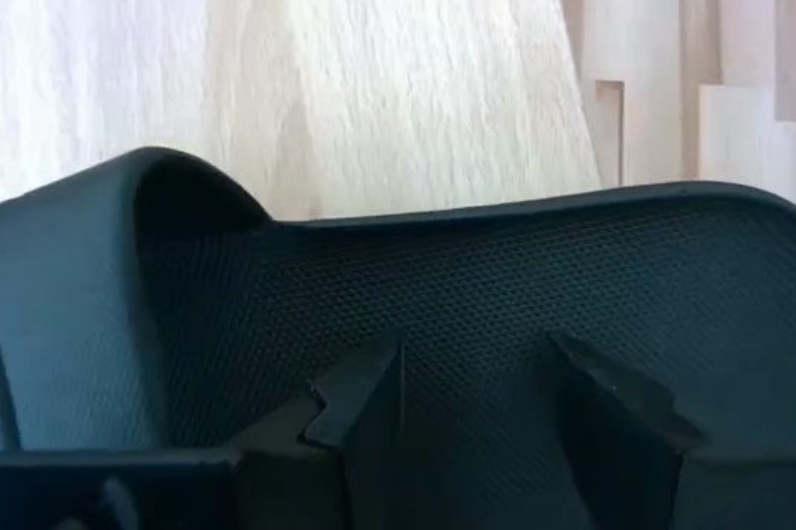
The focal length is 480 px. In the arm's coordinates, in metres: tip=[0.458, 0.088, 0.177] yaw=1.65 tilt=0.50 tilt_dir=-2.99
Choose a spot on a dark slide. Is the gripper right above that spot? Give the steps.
Dark slide: pixel (106, 292)
Spot straight below the gripper: (477, 350)
Offset right in the image ≈ -0.065 m
Offset up in the image ≈ 0.010 m
Image right, in the arm's axes = (cos(yaw), sin(yaw)) = (cos(1.65), sin(1.65)) = (-0.079, 0.997)
Image up, in the arm's axes = (-sin(yaw), cos(yaw)) = (-0.997, -0.079)
Move = offset right × image right + offset up × image up = -0.065 × (-0.079, 0.997) + 0.010 × (-0.997, -0.079) = (-0.005, -0.066) m
Target = tip + move = (0.458, 0.088) + (-0.005, -0.066) = (0.453, 0.022) m
Length of the move = √((-0.005)² + (-0.066)²) = 0.066 m
Lined up (within 0.02 m)? 0.066 ≥ 0.02, so no
